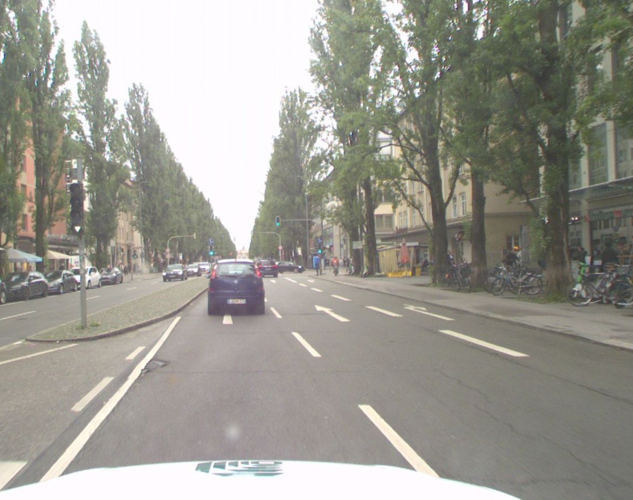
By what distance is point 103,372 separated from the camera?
702 centimetres

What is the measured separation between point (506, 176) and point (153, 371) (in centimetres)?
1580

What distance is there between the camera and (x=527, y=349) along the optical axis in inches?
380

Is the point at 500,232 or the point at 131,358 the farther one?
the point at 500,232

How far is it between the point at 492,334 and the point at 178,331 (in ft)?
21.7

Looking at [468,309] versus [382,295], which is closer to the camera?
[468,309]

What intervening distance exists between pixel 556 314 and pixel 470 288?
35.6 ft

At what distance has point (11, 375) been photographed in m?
6.67

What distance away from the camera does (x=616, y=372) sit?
25.3ft

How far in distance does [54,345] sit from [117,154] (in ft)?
171

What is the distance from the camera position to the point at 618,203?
86.6 ft

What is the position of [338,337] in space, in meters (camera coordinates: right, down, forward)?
(0.34, 1.72, 10.76)

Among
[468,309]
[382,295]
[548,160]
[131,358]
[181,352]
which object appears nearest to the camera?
[131,358]

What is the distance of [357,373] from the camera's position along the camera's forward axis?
23.7ft

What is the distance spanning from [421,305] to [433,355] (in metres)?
9.40

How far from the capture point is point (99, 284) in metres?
37.0

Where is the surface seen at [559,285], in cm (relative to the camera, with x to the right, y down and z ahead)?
(756, 114, 1860)

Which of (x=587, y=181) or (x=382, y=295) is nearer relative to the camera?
(x=382, y=295)

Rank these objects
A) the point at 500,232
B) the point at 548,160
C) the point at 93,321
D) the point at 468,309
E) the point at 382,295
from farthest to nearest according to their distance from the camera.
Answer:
the point at 500,232 → the point at 382,295 → the point at 548,160 → the point at 468,309 → the point at 93,321

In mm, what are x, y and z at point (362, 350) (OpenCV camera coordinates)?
(695, 1677, 9154)

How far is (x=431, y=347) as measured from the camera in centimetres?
972

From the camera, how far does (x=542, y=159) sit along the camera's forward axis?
18861mm

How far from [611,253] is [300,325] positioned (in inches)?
693
